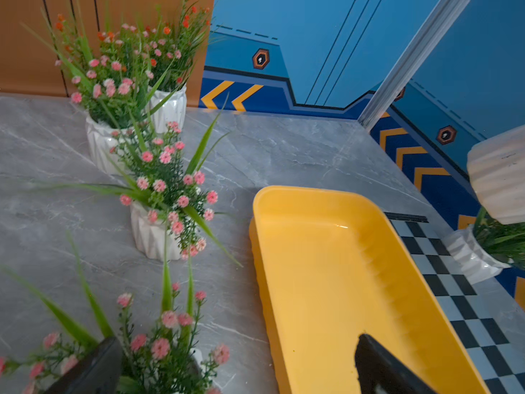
Along the gripper's forward direction, how far do the fingertips have left to the potted gypsophila at (166, 392)? 2.9 cm
Determine the vertical component, in the gripper camera image, of the potted gypsophila at (166, 392)'s offset from the gripper's pointing line. Down 8.3 cm
Where does the potted gypsophila at (166, 392) sit laterally compared with the fingertips? Left 4.8 cm
